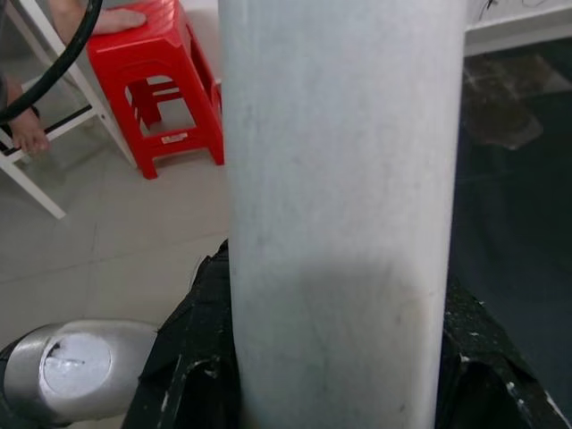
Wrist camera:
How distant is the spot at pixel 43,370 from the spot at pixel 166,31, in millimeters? about 1085 millimetres
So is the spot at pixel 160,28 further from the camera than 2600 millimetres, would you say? nope
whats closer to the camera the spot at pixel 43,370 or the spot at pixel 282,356 the spot at pixel 282,356
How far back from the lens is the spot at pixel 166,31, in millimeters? about 1107 millimetres
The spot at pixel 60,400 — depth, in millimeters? about 273 millimetres
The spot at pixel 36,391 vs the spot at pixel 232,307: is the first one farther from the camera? yep
